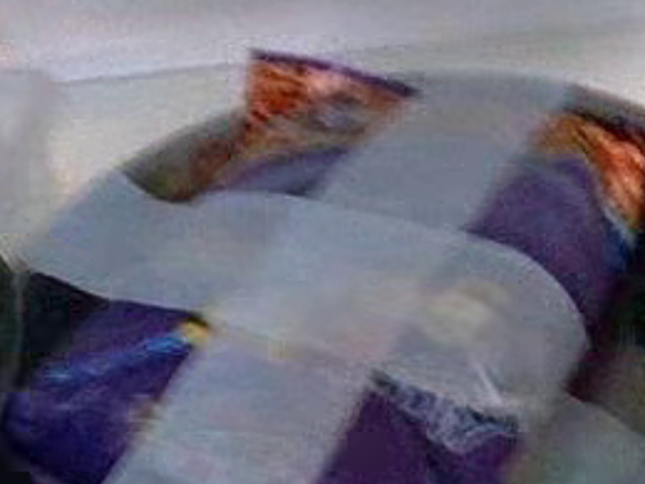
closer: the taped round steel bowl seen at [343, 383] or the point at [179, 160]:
taped round steel bowl seen at [343, 383]
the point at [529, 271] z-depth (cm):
16.4
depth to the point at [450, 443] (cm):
14.6
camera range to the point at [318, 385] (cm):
15.3
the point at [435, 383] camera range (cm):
15.1
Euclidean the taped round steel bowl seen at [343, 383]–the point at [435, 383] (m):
0.014
